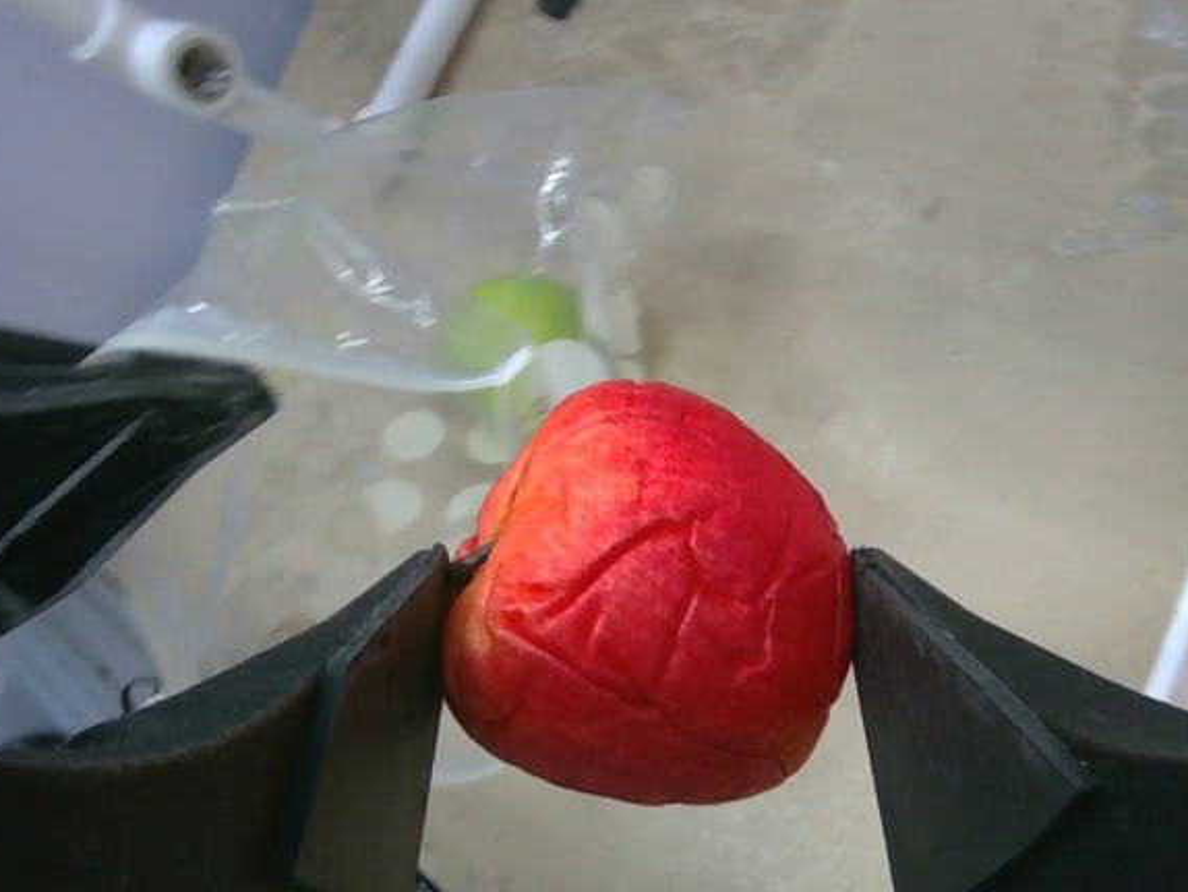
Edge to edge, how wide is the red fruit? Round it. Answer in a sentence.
It's about 2 inches across.

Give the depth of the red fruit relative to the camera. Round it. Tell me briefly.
Maybe 4 inches.

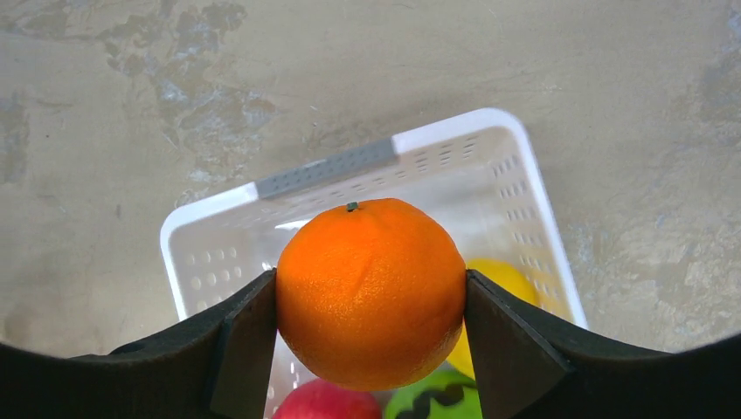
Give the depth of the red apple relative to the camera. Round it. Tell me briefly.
Maybe 9 inches.

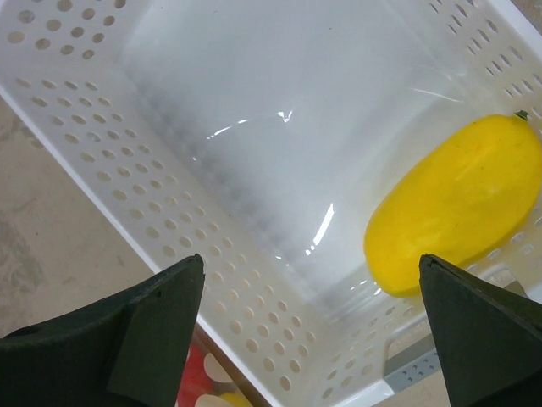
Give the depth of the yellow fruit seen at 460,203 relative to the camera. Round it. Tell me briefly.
Maybe 7 inches.

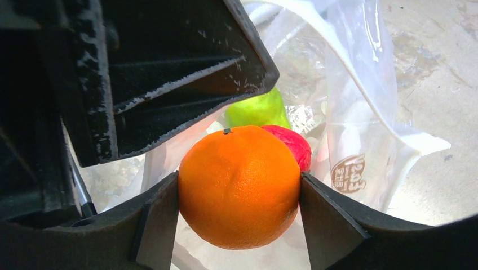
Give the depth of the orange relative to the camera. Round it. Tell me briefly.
Maybe 4 inches.

